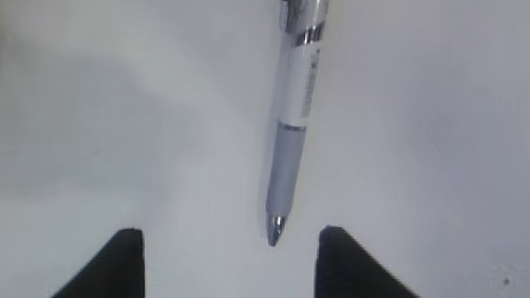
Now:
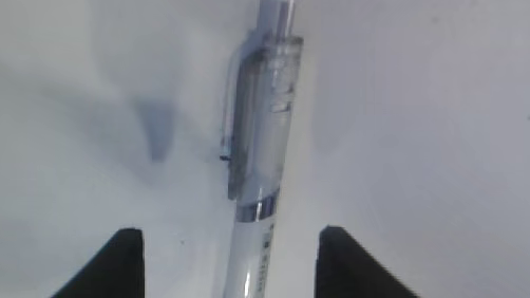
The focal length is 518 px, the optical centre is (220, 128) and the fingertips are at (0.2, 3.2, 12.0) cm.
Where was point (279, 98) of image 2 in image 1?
out of view
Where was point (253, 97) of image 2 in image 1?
out of view
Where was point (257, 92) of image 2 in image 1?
out of view
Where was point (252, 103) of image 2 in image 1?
out of view
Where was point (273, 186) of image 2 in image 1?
[321, 18]
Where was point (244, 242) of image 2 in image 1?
[296, 62]
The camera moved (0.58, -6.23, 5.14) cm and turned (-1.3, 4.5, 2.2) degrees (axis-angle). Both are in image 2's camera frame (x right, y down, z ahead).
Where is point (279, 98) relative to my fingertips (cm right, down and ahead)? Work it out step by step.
In image 1: out of view, so can't triangulate
Depth by eye ~ 13.4 cm
Right of the camera = (x - centre x) * depth / focal length = (279 - 220) * 13.4 / 518 = 1.5 cm
Down from the camera = (y - centre y) * depth / focal length = (98 - 128) * 13.4 / 518 = -0.8 cm
From the fingertips = (right, down, depth) - fingertips = (1.5, -0.8, 13.4) - (0.2, 3.2, 12.0) = (1.3, -4.0, 1.4) cm
Between the fingers? no
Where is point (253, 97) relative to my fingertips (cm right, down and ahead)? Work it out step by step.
In image 1: out of view, so can't triangulate
Depth by eye ~ 13.5 cm
Right of the camera = (x - centre x) * depth / focal length = (253 - 220) * 13.5 / 518 = 0.9 cm
Down from the camera = (y - centre y) * depth / focal length = (97 - 128) * 13.5 / 518 = -0.8 cm
From the fingertips = (right, down, depth) - fingertips = (0.9, -0.8, 13.5) - (0.2, 3.2, 12.0) = (0.7, -4.0, 1.5) cm
Between the fingers? no
